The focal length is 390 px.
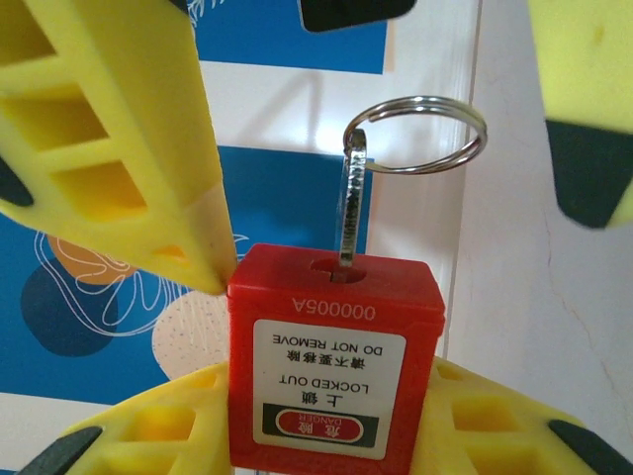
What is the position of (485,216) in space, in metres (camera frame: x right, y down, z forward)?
(0.199, -0.025, 0.460)

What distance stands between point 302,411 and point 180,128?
0.053 meters

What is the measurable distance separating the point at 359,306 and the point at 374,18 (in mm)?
126

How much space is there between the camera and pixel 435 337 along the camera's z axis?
6.8cm

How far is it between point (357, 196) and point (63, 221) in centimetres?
5.0

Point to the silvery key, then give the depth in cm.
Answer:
(351, 212), 7.6 cm

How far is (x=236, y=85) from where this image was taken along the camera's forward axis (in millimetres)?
584

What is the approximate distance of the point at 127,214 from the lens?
0.063m

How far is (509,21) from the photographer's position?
0.438 meters

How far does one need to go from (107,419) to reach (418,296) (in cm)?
5.8

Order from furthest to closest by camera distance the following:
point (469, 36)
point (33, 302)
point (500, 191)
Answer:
point (33, 302) → point (469, 36) → point (500, 191)

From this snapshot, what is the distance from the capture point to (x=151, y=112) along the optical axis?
0.184ft

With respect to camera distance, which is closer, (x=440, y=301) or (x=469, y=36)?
(x=440, y=301)

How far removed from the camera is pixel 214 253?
0.071 metres

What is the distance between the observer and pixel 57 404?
0.611 m

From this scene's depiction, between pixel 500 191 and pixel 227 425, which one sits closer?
pixel 227 425

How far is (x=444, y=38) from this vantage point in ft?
1.849

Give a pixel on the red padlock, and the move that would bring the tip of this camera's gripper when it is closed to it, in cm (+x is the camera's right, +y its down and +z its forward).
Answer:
(331, 367), offset (0.1, -1.1, -2.2)

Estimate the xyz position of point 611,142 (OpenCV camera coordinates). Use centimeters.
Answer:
(5.3, -1.7, 6.9)
